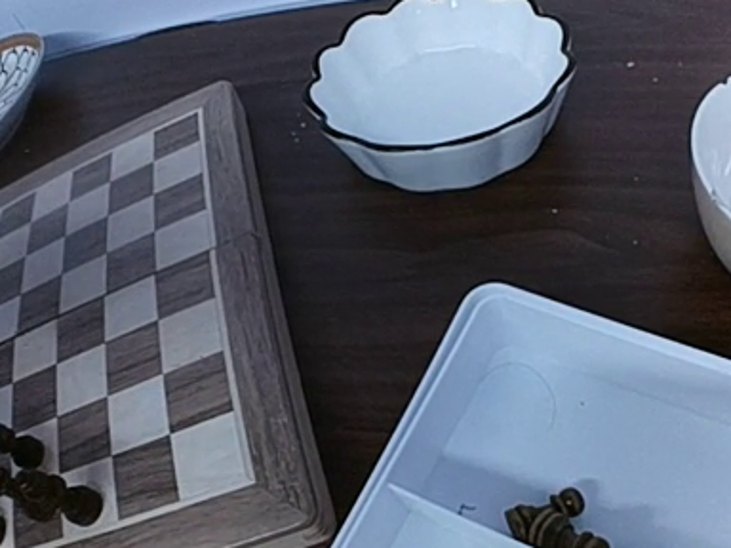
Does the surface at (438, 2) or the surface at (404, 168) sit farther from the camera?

surface at (438, 2)

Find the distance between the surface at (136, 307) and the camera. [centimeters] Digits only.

30.1

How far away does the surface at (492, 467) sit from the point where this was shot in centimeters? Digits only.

23.3

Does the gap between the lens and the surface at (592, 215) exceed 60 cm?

No.

